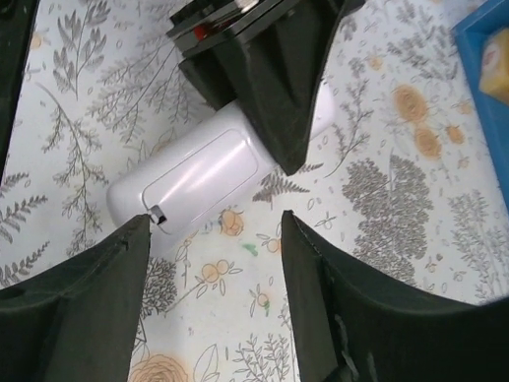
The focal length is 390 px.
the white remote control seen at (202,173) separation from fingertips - 4.6 centimeters
